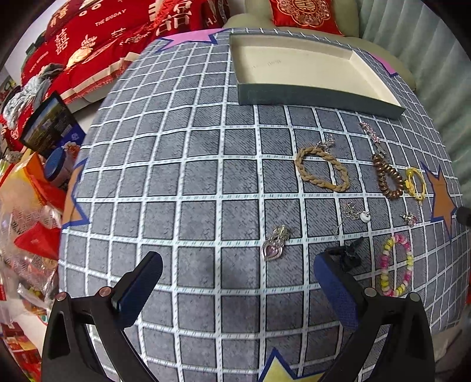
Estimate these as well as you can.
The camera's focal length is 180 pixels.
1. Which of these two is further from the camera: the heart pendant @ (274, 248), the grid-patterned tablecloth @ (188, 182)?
The grid-patterned tablecloth.
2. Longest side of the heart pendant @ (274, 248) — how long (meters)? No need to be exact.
About 0.04 m.
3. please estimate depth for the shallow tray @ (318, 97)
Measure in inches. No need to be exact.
About 7 in.
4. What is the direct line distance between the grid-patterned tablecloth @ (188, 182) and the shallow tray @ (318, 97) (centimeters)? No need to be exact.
About 19 cm.
